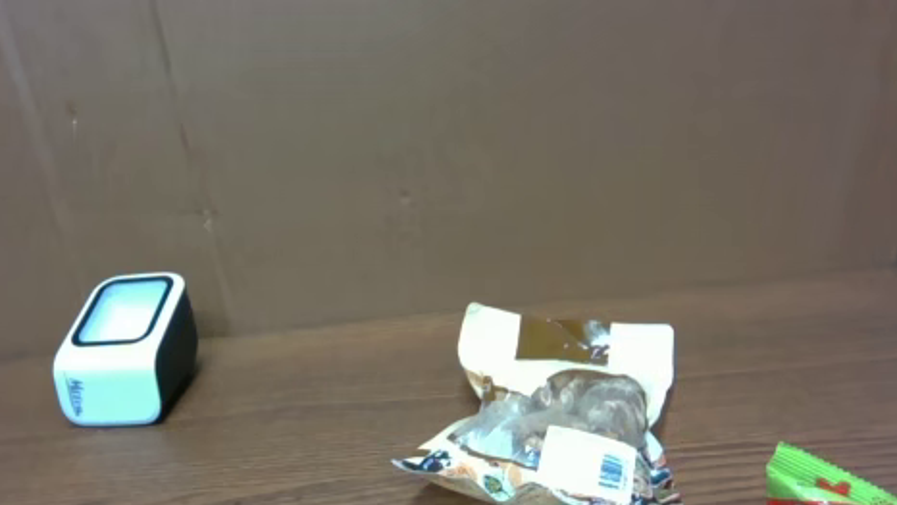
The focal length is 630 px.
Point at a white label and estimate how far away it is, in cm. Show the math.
Position in the image: (584, 459)
Endpoints: (542, 455), (632, 473)
Size in the image = sqrt((632 - 542)**2 + (473 - 455)**2) = 92 px
Real size ~ 4.8 cm
Distance from the camera = focal length * real size / size in the image = 630 * 4.8 / 92 = 32.9 cm
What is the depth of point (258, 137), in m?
0.578
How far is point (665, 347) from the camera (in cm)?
45.7
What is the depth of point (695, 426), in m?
0.413
